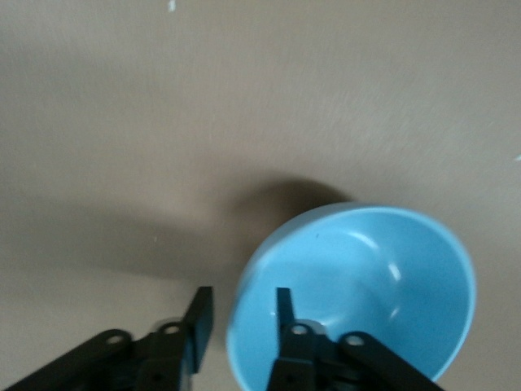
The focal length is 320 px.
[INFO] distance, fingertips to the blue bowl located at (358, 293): 81mm
